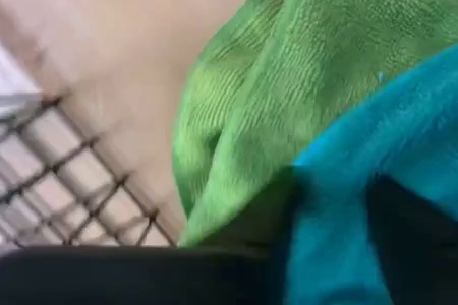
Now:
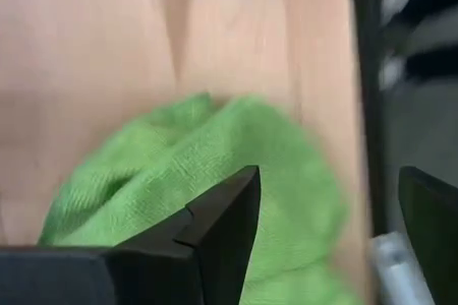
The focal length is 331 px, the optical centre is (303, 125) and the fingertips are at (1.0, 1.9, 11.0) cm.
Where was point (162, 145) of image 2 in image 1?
[232, 87]
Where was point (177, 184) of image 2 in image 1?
[268, 130]
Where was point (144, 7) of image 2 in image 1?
out of view
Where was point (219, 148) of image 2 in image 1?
[299, 69]
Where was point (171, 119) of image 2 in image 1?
[232, 43]
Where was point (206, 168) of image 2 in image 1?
[293, 101]
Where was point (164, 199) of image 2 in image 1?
[263, 148]
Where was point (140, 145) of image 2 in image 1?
[210, 96]
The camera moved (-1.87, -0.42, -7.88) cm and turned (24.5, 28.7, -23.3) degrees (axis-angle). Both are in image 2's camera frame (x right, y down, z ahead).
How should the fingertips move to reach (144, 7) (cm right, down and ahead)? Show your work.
Match in image 1: out of view, so can't triangulate
Estimated depth ≈ 19.5 cm
Right of the camera ≈ -9.5 cm
Down from the camera ≈ -7.1 cm
Offset = (right, down, depth) - fingertips = (-9.5, -7.1, 19.5) - (1.0, 1.9, 11.0) = (-10.5, -9.0, 8.5) cm
Is that point where the fingertips would close? no
